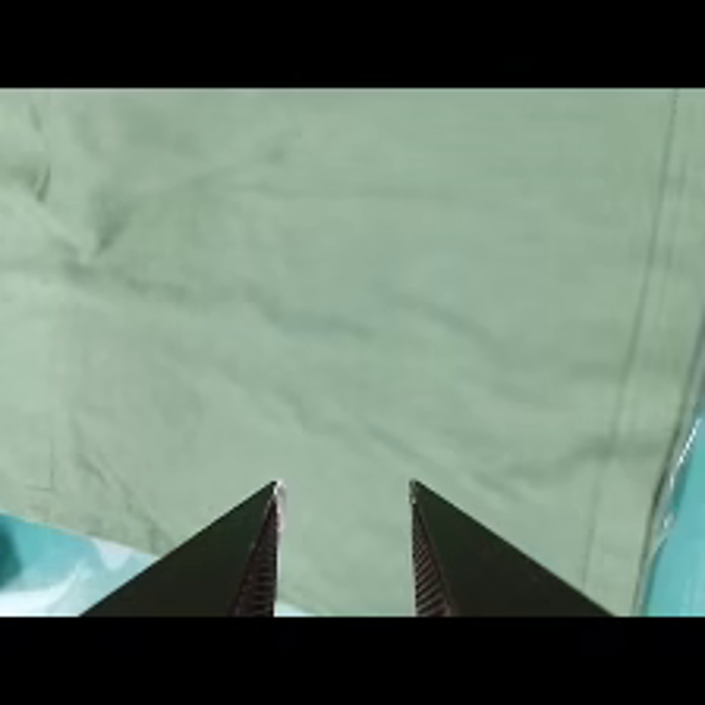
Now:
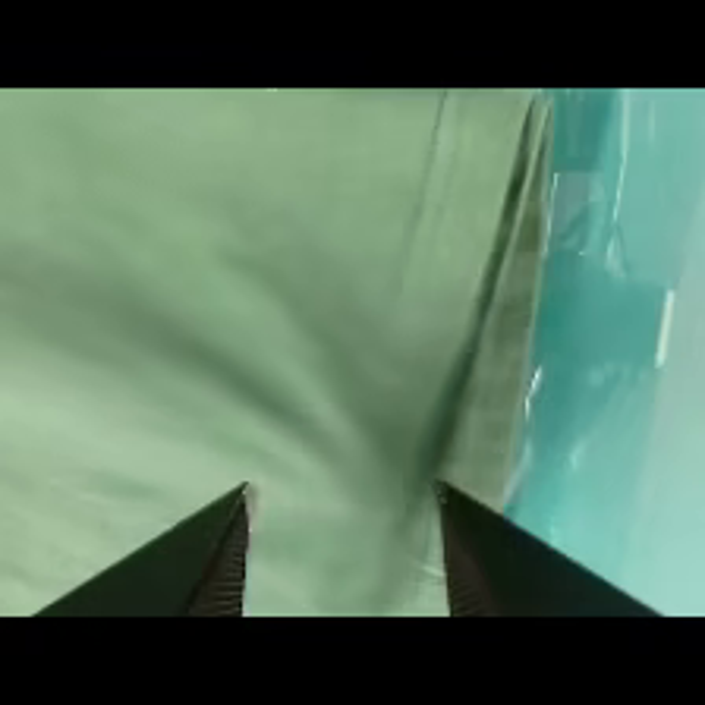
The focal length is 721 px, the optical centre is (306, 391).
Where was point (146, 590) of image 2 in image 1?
on the gripper
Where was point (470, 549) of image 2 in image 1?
on the gripper
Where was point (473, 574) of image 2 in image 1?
on the gripper
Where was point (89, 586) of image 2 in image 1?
on the gripper
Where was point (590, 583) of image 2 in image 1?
on the gripper
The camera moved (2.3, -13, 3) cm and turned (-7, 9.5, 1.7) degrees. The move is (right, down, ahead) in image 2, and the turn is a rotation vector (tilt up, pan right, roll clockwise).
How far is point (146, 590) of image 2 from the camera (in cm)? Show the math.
Match in image 1: it moves with the camera, so can't triangulate
Estimated depth ≈ 13.6 cm
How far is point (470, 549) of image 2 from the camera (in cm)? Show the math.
Match in image 1: it moves with the camera, so can't triangulate
Estimated depth ≈ 16.0 cm
